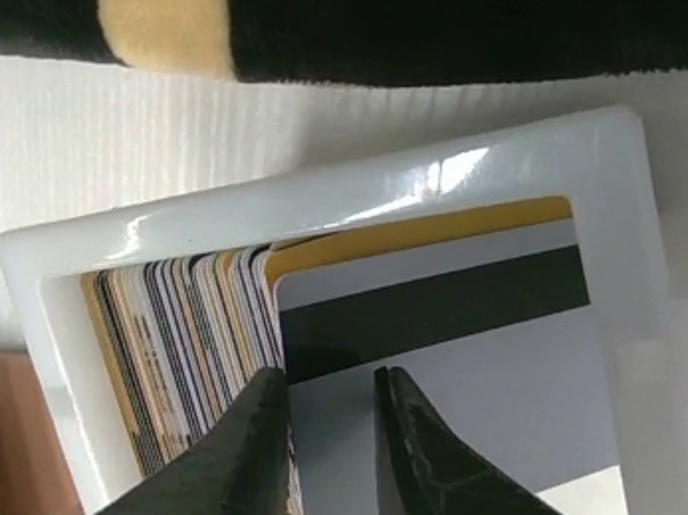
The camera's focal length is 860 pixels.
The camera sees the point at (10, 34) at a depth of 23 cm.
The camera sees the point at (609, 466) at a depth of 16 cm.
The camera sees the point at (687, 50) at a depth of 17 cm.
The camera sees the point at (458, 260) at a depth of 14 cm.
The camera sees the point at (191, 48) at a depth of 20 cm.
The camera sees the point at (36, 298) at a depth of 16 cm.
